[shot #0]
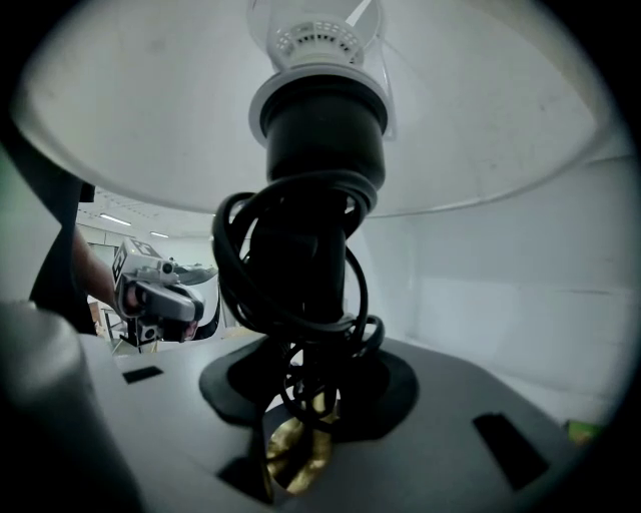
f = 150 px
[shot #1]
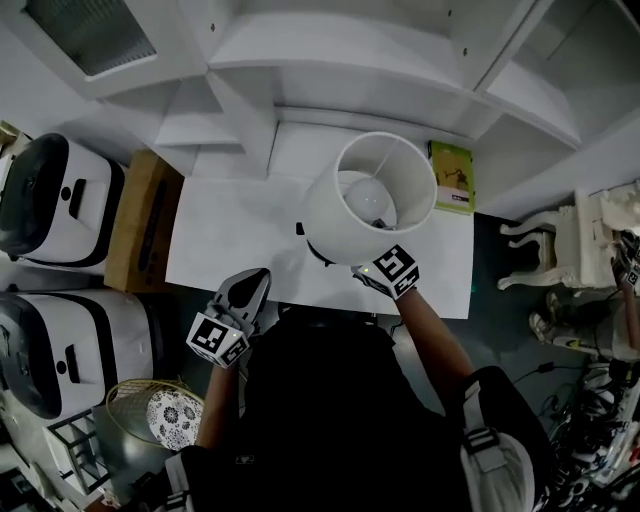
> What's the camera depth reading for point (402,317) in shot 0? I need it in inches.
18.1
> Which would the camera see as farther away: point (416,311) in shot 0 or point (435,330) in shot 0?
point (416,311) in shot 0
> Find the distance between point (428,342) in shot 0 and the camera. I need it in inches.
15.3
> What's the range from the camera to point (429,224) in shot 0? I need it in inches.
16.0
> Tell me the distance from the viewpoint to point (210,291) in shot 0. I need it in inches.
39.4
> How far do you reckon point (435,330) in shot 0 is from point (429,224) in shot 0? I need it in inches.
13.1
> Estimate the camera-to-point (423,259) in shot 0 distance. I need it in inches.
17.0
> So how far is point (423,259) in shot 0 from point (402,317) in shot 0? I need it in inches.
8.2
